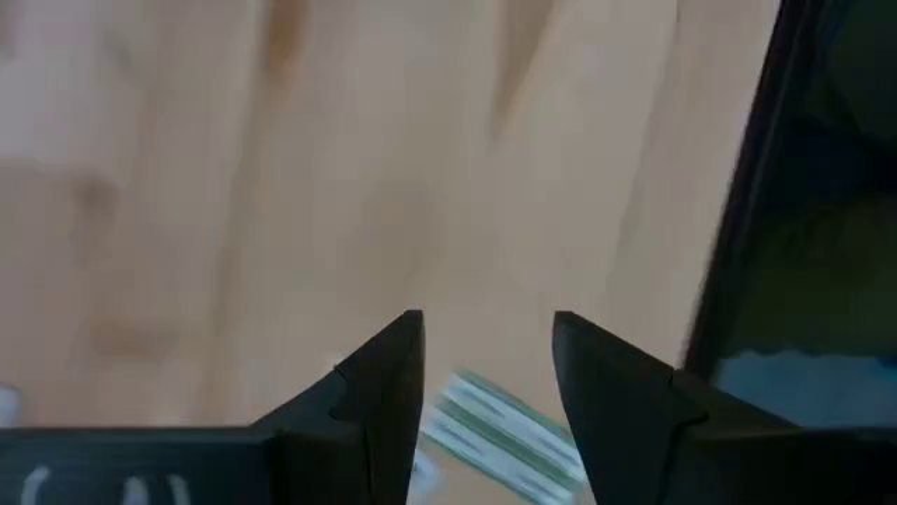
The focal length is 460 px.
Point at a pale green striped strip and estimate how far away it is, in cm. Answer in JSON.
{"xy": [499, 422], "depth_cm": 22.3}
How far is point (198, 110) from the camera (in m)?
0.186
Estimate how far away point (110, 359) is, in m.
0.191
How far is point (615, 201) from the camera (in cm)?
22.1
